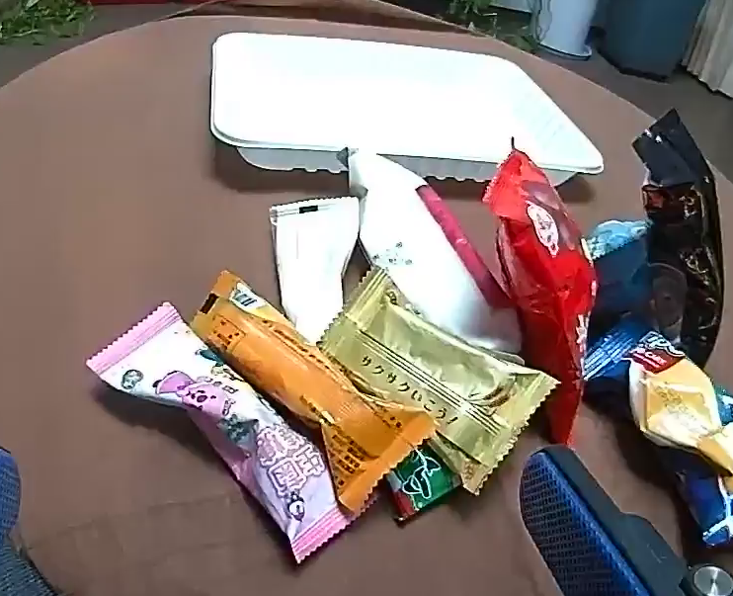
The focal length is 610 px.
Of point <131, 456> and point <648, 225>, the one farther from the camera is point <648, 225>.
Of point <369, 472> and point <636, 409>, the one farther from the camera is point <636, 409>.
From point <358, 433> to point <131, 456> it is 9.8 cm.
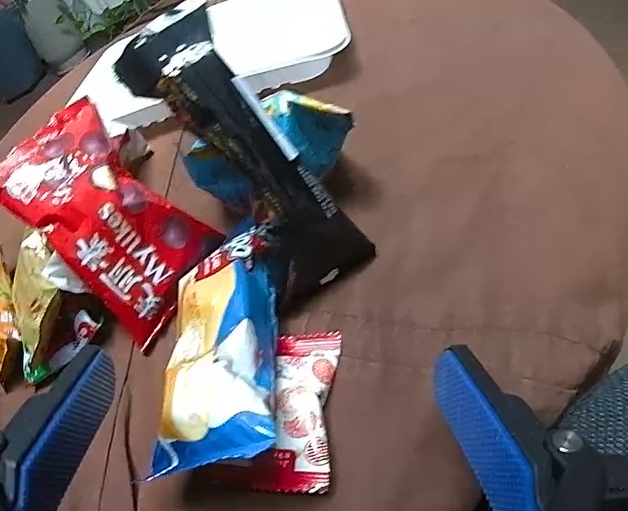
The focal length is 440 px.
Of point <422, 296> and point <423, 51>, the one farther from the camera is point <423, 51>.
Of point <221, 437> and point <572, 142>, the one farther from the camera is point <572, 142>.
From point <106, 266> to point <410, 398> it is 15.1 cm.
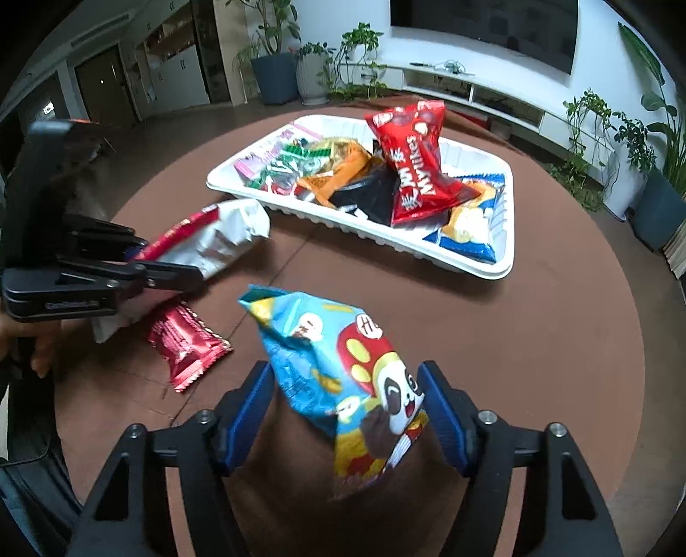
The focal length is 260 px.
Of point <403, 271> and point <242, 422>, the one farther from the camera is point <403, 271>.
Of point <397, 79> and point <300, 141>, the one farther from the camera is point <397, 79>.
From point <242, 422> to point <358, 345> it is 4.8 cm.
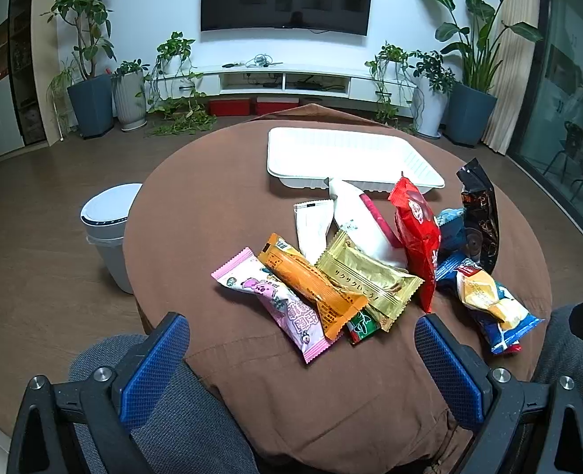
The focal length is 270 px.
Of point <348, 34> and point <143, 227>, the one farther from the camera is point <348, 34>.
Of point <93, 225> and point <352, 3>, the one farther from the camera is point <352, 3>.
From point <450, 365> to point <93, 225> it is 81.3 cm.
